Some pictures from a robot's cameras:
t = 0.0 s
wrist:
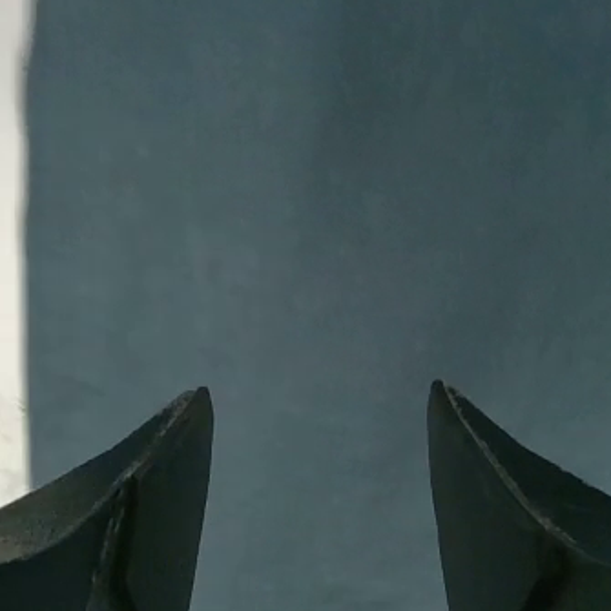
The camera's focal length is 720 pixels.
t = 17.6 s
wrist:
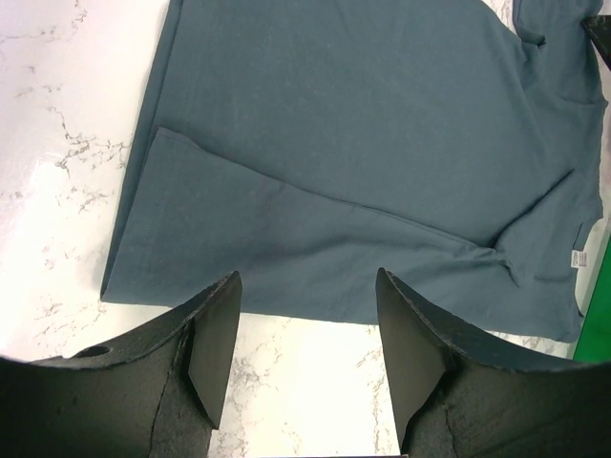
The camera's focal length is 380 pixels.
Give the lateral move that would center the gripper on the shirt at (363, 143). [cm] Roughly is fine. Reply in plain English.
About 5cm right, I think.
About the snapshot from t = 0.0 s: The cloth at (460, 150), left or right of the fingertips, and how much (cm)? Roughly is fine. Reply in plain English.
4cm right, more or less.
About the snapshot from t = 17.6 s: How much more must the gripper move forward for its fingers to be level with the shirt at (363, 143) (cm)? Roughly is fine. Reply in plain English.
Estimated 21cm.
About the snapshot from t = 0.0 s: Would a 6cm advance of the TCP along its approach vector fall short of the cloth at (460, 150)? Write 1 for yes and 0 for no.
1
